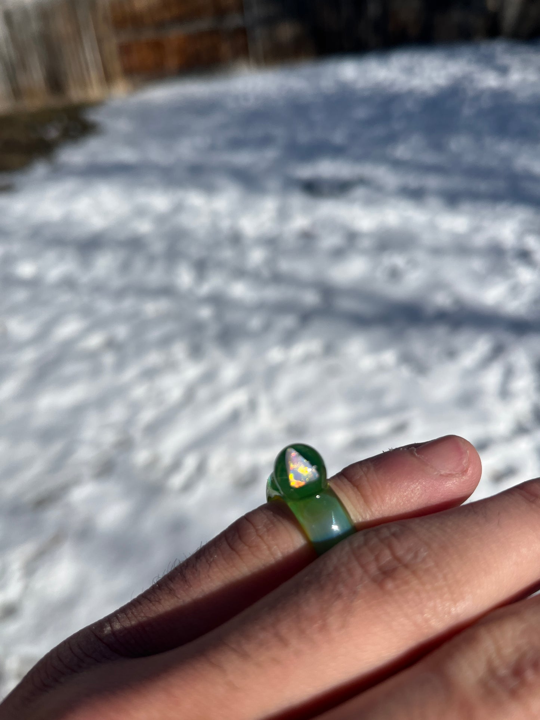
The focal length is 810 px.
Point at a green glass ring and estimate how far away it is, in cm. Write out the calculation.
Location: (309, 496)
Endpoints: (282, 450), (335, 542)
Size in the image = sqrt((335 - 282)**2 + (542 - 450)**2) = 106 px
True size ~ 2.6 cm
Depth = focal length * true size / size in the image = 810 * 2.6 / 106 = 19.9 cm
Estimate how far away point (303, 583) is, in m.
0.182
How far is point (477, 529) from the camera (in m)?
0.187
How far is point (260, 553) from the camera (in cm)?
19.8
